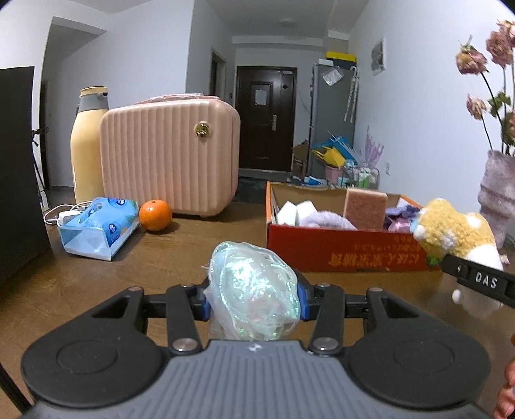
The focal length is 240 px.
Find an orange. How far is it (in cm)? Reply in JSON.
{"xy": [154, 215], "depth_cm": 40.2}
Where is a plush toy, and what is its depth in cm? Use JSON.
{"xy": [456, 235], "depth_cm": 17.1}
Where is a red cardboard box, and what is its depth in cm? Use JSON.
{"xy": [341, 255], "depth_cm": 31.3}
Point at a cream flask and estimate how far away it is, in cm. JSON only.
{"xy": [86, 141], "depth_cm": 45.6}
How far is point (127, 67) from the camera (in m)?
2.29
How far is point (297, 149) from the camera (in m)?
4.35
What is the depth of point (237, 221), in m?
0.49
